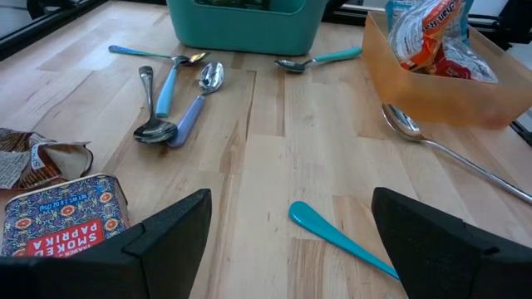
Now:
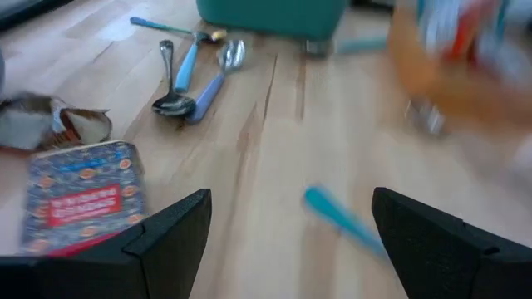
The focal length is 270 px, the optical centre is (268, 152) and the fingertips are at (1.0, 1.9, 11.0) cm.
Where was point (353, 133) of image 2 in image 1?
[334, 144]
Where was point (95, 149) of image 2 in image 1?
[74, 184]
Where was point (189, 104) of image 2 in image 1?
[171, 129]
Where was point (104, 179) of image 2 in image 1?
[85, 215]
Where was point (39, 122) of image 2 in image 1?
[16, 159]
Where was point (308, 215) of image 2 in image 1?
[294, 229]
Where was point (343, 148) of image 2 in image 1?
[325, 159]
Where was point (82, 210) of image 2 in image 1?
[62, 249]
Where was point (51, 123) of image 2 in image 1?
[29, 160]
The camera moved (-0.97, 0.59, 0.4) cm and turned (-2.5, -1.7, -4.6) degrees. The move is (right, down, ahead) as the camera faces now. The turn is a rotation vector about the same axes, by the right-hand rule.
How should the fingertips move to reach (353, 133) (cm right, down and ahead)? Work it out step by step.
Match in image 1: (334, 144)
Lens distortion: small
Without the rotation = (334, 144) rotated by (2.5, 1.7, 4.6) degrees = (344, 138)
Disparity in x = 344 - 353 = -9 px, too small to triangulate
Depth by eye ~ 30.6 cm
Right of the camera = (x - centre x) * depth / focal length = (353 - 268) * 30.6 / 270 = 9.6 cm
Down from the camera = (y - centre y) * depth / focal length = (133 - 152) * 30.6 / 270 = -2.2 cm
Offset = (right, down, depth) - fingertips = (9.6, -2.2, 30.6) - (1.0, 1.9, 11.0) = (8.6, -4.1, 19.6) cm
Would closing now pinch that exact spot? no
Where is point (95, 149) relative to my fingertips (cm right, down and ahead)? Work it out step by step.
Match in image 1: (74, 184)
Lens distortion: small
Without the rotation = (74, 184) rotated by (2.5, 1.7, 4.6) degrees = (85, 157)
Disparity in x = 85 - 95 = -10 px
Pixels from centre = 85 - 268 = -183 px
Depth = (focal length * move right - pixels from centre * move ahead) / disparity = (270 * (-0.97) - (-183) * 0.4) / (-10) = (-261.9 - (-73.2)) / (-10) = -188.7 / (-10) = 18.9 cm
Right of the camera ~ -12.3 cm
Down from the camera ~ -0.2 cm
Offset = (right, down, depth) - fingertips = (-12.3, -0.2, 18.9) - (1.0, 1.9, 11.0) = (-13.3, -2.1, 7.9) cm
Would closing now pinch that exact spot? no
